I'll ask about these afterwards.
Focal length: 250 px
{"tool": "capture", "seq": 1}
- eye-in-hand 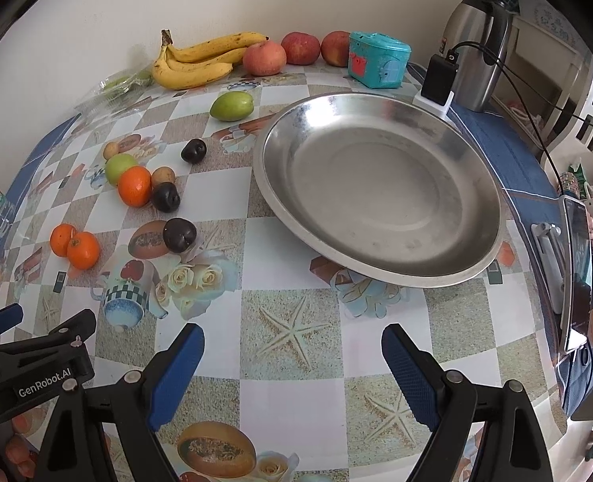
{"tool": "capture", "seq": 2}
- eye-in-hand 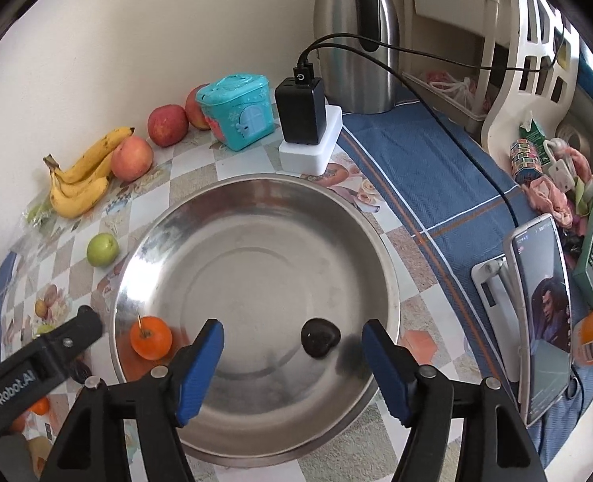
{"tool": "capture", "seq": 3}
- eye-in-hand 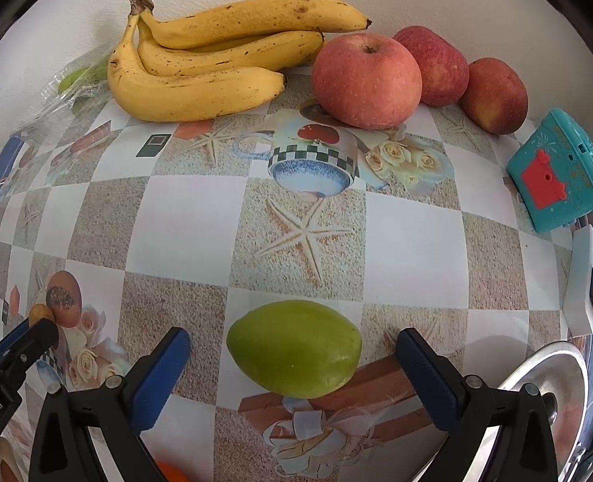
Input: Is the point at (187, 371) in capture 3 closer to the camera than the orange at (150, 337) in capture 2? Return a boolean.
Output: true
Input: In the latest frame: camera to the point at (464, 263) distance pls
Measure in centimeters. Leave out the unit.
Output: 11.8
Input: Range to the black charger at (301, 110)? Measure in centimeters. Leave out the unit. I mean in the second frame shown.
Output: 20.4
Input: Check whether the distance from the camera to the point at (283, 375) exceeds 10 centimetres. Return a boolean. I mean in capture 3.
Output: false
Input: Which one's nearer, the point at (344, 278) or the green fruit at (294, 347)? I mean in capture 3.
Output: green fruit at (294, 347)
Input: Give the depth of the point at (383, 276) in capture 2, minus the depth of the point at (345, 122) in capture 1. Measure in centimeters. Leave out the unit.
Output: -10.0
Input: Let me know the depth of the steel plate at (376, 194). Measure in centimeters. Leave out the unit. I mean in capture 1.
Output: 20.6
